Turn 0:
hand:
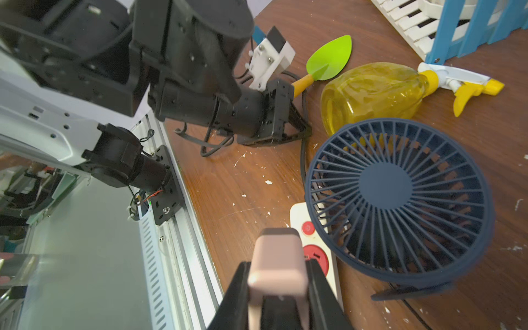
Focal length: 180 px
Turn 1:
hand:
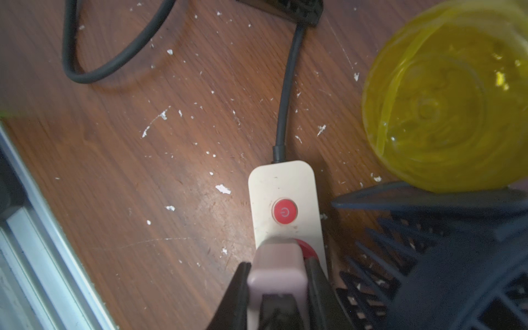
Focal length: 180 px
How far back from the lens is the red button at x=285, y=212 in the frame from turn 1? Roughly 0.108 m.
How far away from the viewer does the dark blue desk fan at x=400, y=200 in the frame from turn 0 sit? 0.136 m, roughly.
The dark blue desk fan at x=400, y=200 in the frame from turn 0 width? Something like 0.116 m.
